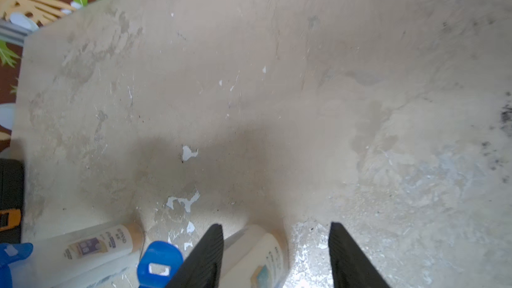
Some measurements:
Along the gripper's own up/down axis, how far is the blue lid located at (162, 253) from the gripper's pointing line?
Move 4.0 cm down.
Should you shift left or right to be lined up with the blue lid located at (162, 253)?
Left for the blue lid located at (162, 253).
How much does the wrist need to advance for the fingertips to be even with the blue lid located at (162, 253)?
I'd say 1.7 cm.
